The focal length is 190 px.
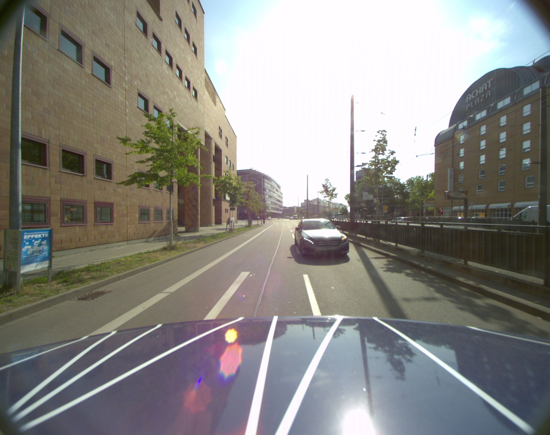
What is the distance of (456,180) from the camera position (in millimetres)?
42256

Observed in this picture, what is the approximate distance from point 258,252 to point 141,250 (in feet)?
18.4

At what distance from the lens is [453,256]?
4766 millimetres

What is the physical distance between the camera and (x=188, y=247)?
10697mm

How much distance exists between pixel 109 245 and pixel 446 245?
1287cm

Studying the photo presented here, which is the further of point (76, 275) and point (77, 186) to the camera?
point (77, 186)

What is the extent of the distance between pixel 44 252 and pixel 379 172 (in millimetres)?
12340

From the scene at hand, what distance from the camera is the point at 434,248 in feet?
17.9

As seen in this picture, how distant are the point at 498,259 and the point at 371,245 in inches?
215

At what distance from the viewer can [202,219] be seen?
2714cm

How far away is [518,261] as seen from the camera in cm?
344

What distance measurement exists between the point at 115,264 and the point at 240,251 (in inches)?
191

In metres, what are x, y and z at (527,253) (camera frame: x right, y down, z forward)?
(4.32, 0.58, 3.31)

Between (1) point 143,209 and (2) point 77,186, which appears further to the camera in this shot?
(1) point 143,209

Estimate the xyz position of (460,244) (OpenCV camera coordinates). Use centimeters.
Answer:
(437, 58, 458)

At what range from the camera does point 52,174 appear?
686 centimetres

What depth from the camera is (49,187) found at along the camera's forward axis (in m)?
6.78

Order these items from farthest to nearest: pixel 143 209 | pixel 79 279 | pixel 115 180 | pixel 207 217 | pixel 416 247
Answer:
pixel 207 217 → pixel 143 209 → pixel 115 180 → pixel 416 247 → pixel 79 279

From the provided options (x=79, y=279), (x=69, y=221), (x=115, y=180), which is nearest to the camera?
(x=79, y=279)

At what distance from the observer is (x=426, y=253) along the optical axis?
5.75 m

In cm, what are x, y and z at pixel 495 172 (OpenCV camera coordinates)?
(3871, -838, 3411)

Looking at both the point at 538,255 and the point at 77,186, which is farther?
the point at 77,186

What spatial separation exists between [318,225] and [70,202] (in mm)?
10460
